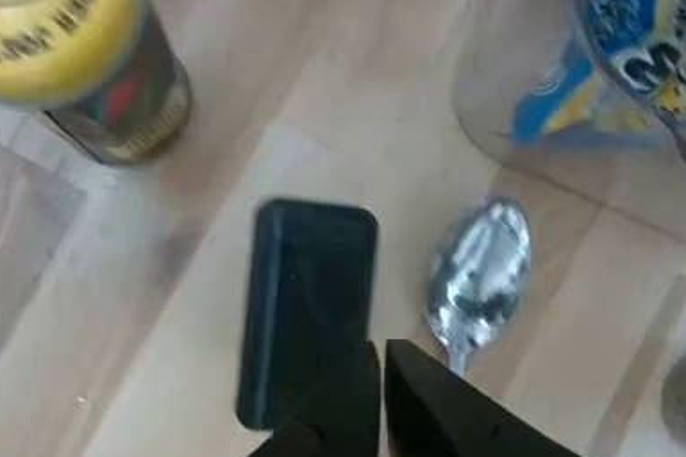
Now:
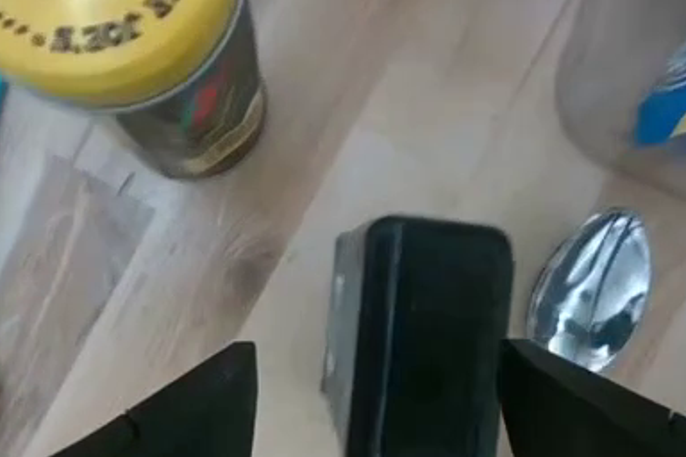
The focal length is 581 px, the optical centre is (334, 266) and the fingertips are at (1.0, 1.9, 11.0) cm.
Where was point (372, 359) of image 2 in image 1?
[256, 331]
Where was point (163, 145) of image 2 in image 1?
[87, 135]
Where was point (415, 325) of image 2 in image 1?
[294, 296]
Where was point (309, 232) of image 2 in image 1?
[230, 216]
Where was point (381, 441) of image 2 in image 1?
[265, 393]
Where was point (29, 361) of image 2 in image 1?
out of view
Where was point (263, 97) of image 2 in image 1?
[186, 93]
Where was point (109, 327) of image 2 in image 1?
[46, 299]
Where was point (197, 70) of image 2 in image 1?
[106, 73]
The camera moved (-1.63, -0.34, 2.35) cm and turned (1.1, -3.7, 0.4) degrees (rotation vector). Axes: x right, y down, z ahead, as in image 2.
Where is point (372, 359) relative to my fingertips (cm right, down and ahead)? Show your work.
In image 1: (256, 331)
Lens distortion: small
With the camera's turn undone = (256, 331) rotated by (-1.1, 3.7, -0.4) degrees = (294, 342)
Disparity in x = 294 - 372 = -78 px
Pixels from centre = 294 - 334 = -40 px
Depth = (focal length * move right - pixels from centre * move ahead) / disparity = (581 * (-1.63) - (-40) * 2.35) / (-78) = (-947.03 - (-94)) / (-78) = -853.03 / (-78) = 10.9 cm
Right of the camera = (x - centre x) * depth / focal length = (372 - 334) * 10.9 / 581 = 0.7 cm
Down from the camera = (y - centre y) * depth / focal length = (359 - 266) * 10.9 / 581 = 1.7 cm
From the fingertips = (right, down, depth) - fingertips = (0.7, 1.7, 10.9) - (1.0, 1.9, 11.0) = (-0.3, -0.2, -0.1) cm
Is that point where the fingertips would close? yes
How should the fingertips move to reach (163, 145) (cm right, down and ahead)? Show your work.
In image 1: (87, 135)
Lens distortion: small
With the camera's turn undone = (87, 135) rotated by (-1.1, 3.7, -0.4) degrees = (130, 151)
Disparity in x = 130 - 163 = -33 px
Pixels from centre = 130 - 334 = -204 px
Depth = (focal length * move right - pixels from centre * move ahead) / disparity = (581 * (-1.63) - (-204) * 2.35) / (-33) = (-947.03 - (-479.4)) / (-33) = -467.63 / (-33) = 14.2 cm
Right of the camera = (x - centre x) * depth / focal length = (163 - 334) * 14.2 / 581 = -4.2 cm
Down from the camera = (y - centre y) * depth / focal length = (145 - 266) * 14.2 / 581 = -3.0 cm
From the fingertips = (right, down, depth) - fingertips = (-4.2, -3.0, 14.2) - (1.0, 1.9, 11.0) = (-5.2, -4.9, 3.2) cm
Is that point where the fingertips would close? no
